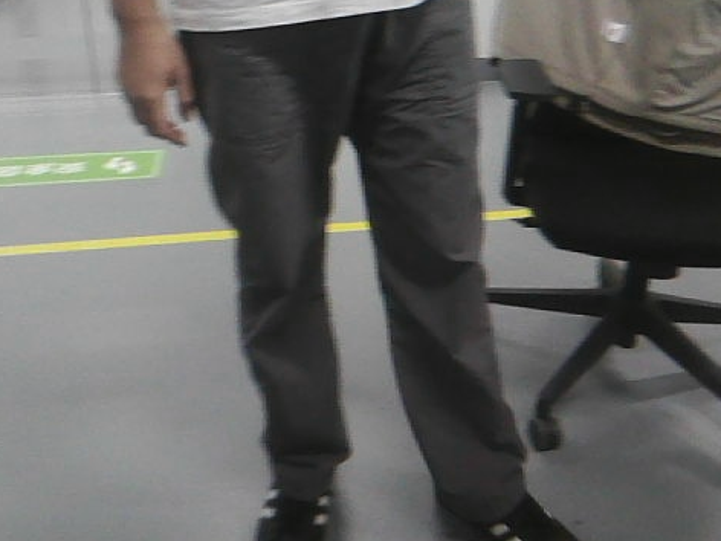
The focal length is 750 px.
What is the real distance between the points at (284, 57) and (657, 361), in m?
1.134
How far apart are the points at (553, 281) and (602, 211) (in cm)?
71.0
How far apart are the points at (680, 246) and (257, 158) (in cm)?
66.6
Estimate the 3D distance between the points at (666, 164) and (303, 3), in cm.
88.6
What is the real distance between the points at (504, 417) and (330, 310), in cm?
29.8
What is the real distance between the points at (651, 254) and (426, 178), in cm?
44.3
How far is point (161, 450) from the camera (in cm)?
137.1
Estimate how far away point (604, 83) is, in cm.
143.2
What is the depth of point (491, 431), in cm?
110.3
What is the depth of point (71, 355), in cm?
167.5
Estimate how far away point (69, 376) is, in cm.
159.5
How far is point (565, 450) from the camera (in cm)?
134.9
